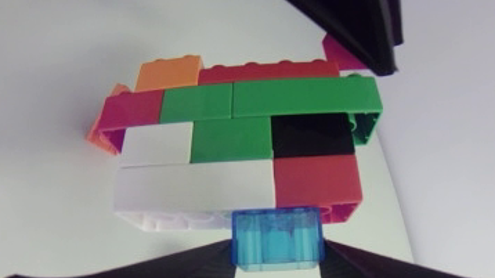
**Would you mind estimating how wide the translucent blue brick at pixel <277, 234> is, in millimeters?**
21 millimeters.

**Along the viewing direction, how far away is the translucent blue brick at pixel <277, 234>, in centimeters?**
10.3 centimeters.

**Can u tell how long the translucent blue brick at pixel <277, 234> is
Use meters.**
0.030 meters.

